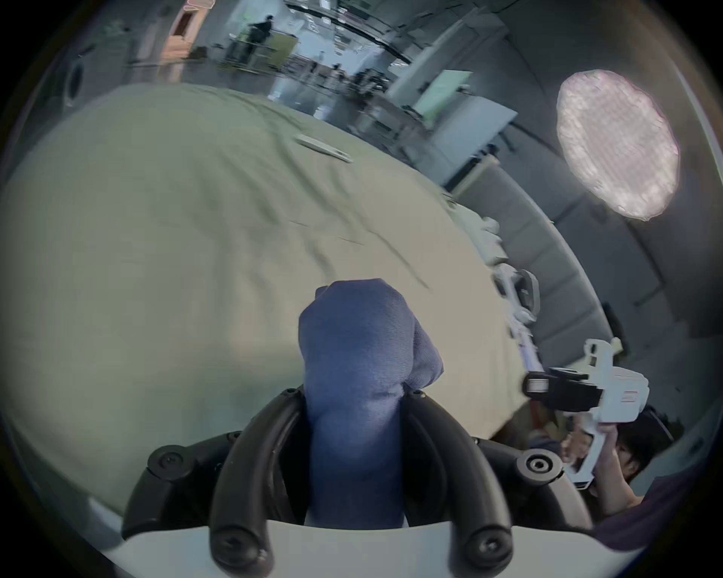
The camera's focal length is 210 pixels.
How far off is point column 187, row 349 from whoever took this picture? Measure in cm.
15.0
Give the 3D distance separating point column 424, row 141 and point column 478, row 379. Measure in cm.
421.9
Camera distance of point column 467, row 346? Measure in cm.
37.6
